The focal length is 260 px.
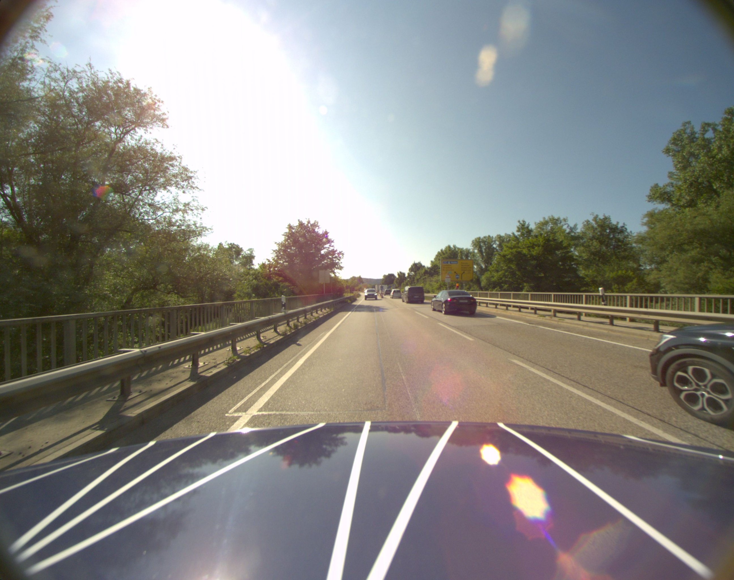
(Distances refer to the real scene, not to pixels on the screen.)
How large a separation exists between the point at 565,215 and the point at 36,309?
81764 mm

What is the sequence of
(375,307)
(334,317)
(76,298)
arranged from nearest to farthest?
(76,298) < (334,317) < (375,307)

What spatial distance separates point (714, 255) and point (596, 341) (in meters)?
30.9

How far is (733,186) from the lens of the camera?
2409 centimetres

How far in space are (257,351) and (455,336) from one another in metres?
6.25

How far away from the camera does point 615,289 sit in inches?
1297

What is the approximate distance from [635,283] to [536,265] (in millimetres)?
18006

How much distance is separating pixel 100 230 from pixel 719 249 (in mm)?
44285

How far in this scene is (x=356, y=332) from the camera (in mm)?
10074

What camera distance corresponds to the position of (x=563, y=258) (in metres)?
26.4

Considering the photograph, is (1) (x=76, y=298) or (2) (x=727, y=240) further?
(2) (x=727, y=240)

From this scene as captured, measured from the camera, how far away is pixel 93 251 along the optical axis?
1046 cm

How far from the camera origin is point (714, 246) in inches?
929

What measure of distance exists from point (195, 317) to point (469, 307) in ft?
39.3

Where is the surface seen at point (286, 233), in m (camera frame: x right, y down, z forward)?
(-9.29, -6.69, 29.21)

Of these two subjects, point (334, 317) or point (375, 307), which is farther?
point (375, 307)

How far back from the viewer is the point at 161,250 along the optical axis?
9.80m

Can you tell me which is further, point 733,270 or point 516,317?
point 733,270

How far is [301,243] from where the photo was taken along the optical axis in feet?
92.9

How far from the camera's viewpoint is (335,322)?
43.0 feet

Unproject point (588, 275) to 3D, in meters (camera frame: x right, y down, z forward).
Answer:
(23.29, -1.78, 27.34)

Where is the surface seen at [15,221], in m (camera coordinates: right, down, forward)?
(-17.44, -3.53, 12.74)

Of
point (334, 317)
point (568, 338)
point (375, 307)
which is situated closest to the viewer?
point (568, 338)
